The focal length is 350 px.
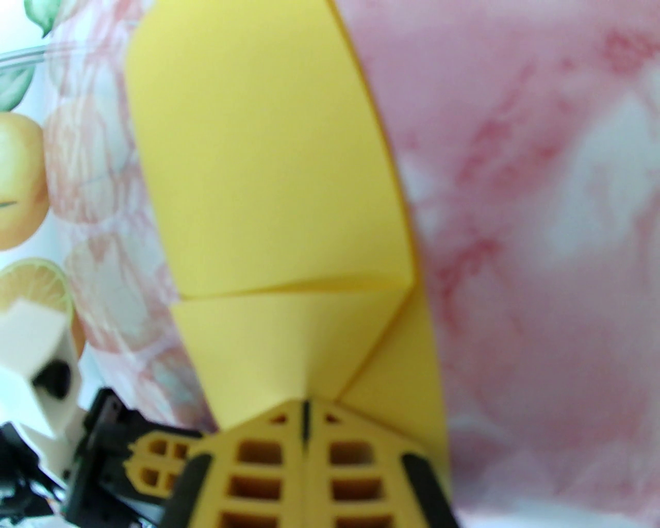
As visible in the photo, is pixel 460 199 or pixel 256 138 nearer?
pixel 460 199

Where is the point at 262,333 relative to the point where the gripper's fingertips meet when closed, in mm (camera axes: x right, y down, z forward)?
(-17, -25, 8)

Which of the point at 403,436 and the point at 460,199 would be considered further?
the point at 403,436

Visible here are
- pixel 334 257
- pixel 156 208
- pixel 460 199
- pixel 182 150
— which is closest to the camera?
pixel 460 199

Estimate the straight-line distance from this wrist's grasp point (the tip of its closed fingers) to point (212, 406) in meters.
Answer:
0.074

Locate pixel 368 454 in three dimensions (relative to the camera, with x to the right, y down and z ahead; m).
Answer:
(0.013, 0.047, 0.069)

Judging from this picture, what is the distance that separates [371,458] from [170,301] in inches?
4.34

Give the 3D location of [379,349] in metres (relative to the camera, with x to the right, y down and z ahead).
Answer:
(0.015, 0.021, 0.071)

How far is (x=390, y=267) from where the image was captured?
0.064 meters

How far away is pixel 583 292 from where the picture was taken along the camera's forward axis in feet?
0.132

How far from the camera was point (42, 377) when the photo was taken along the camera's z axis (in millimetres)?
88

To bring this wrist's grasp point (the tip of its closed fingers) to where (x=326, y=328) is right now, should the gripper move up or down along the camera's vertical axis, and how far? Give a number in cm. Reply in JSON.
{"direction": "up", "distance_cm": 3.1}

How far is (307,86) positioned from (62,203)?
412 millimetres

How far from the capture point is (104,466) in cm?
11.6

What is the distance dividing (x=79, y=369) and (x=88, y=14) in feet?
0.812

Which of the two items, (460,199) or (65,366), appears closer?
(460,199)

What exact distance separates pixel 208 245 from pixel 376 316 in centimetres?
6.1

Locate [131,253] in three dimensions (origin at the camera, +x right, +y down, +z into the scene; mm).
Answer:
(-96, 1, 166)

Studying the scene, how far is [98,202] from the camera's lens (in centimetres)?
19.5

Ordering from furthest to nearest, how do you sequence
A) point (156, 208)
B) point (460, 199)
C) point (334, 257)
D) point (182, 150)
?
point (156, 208) → point (182, 150) → point (334, 257) → point (460, 199)

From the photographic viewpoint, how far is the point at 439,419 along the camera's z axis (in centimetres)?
6.5

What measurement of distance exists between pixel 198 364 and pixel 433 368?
0.349 feet

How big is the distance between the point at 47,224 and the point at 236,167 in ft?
2.178

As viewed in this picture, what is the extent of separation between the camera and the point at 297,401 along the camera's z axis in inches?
3.35

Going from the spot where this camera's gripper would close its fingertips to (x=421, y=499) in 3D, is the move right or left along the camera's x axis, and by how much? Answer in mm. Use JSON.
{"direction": "right", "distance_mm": 17}

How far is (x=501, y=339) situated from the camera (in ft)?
0.171

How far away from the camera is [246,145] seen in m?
0.081
